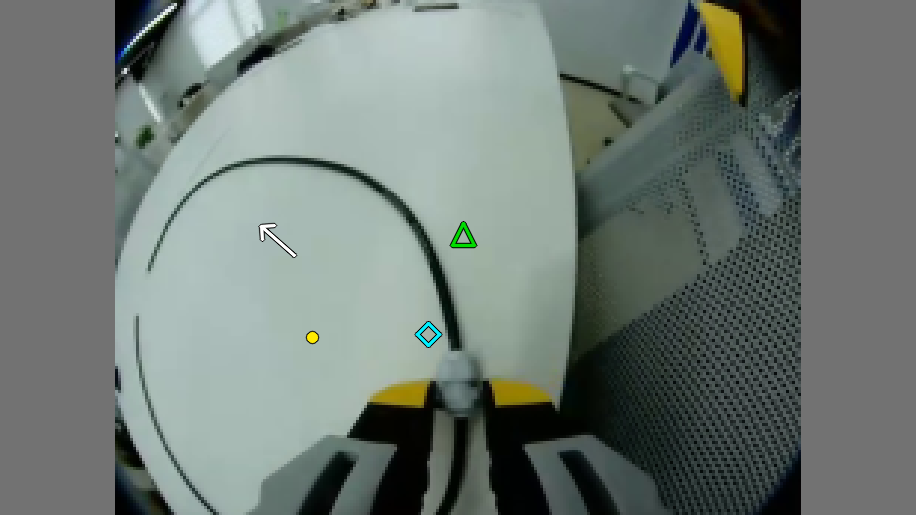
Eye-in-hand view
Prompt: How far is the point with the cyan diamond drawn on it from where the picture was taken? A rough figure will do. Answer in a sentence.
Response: The camera is separated from the point with the cyan diamond drawn on it by 12 centimeters.

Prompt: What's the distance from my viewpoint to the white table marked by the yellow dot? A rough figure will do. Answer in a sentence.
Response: The distance between the lens and the white table marked by the yellow dot is 12 centimeters.

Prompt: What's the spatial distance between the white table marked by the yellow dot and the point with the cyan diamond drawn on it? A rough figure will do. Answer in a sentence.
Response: The distance of the white table marked by the yellow dot from the point with the cyan diamond drawn on it is about 7 centimeters.

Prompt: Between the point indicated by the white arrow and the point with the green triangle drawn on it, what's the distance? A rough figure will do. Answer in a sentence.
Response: The segment joining the point indicated by the white arrow and the point with the green triangle drawn on it has a length of 17 centimeters.

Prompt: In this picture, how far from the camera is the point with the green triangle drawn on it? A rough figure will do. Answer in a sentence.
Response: The camera's distance to the point with the green triangle drawn on it comes out to 15 centimeters.

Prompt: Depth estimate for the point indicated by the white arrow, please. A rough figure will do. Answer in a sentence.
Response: The point indicated by the white arrow is at a depth of 16 centimeters.

